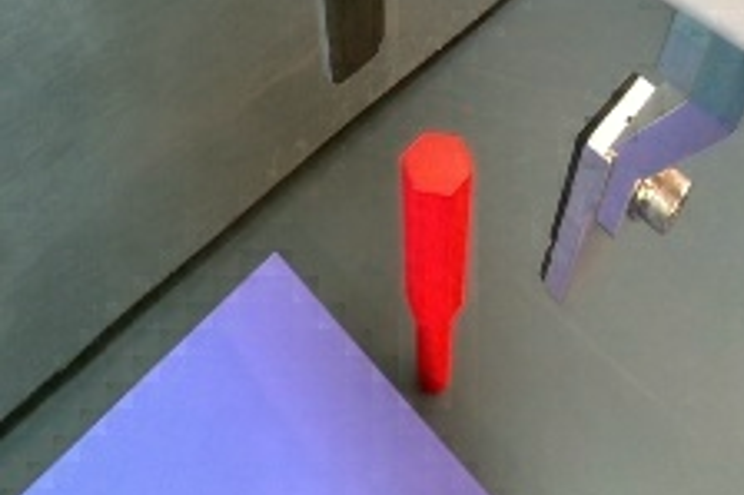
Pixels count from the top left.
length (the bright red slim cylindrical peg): 3.8 inches.
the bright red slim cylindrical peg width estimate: 0.8 inches.
